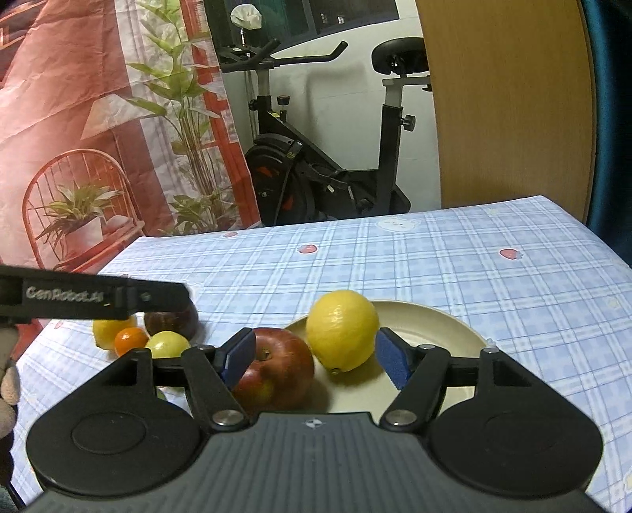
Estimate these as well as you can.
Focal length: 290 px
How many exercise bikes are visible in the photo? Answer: There is one exercise bike visible.
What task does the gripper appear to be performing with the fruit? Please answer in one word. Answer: Grasping
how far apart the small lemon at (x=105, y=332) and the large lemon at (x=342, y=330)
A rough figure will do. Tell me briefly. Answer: Roughly 260 millimeters.
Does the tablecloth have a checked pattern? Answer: Yes, the tablecloth has a checked pattern.
